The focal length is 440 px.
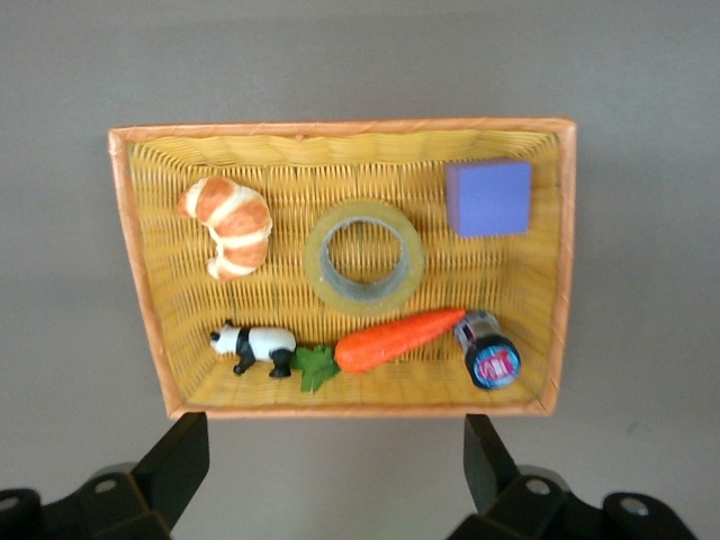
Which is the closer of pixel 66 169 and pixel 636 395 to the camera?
pixel 66 169

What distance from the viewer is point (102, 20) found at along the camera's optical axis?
396 millimetres

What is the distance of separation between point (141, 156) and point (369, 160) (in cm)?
20.7

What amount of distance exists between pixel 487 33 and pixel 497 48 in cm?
1.7

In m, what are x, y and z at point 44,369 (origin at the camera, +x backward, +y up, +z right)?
(-0.498, -0.109, -0.368)

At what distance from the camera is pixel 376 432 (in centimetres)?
52.1

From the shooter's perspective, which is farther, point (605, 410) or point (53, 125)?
point (605, 410)

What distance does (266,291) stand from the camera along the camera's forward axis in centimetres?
46.7

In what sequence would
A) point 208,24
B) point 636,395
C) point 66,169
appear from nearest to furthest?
point 208,24, point 66,169, point 636,395

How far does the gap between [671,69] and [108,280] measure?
0.602m

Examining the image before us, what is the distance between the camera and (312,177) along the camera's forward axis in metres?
0.433

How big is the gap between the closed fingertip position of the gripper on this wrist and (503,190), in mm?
281

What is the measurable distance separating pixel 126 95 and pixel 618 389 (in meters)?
0.614

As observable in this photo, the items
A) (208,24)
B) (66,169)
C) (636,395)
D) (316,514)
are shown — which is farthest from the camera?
(316,514)

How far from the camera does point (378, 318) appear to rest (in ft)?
1.555

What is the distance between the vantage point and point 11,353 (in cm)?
49.2

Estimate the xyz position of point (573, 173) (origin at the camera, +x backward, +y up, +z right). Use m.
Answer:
(-0.371, 0.087, 0.180)

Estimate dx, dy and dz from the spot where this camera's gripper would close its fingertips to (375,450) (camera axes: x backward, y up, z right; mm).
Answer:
(-365, -151, 24)

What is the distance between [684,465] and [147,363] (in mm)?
658

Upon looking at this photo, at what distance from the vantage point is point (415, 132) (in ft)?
1.206

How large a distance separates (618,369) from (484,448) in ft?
1.498

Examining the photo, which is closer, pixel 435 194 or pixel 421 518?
pixel 435 194

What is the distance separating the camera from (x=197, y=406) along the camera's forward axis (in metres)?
0.444

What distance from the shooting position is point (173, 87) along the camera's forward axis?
41.2 cm

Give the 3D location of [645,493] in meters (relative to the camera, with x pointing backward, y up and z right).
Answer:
(-0.547, -0.277, 0.357)

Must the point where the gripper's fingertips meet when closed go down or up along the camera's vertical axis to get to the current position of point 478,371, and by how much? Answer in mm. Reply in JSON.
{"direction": "down", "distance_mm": 26}

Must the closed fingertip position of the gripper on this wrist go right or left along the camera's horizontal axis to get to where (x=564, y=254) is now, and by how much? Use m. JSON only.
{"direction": "right", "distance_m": 0.191}
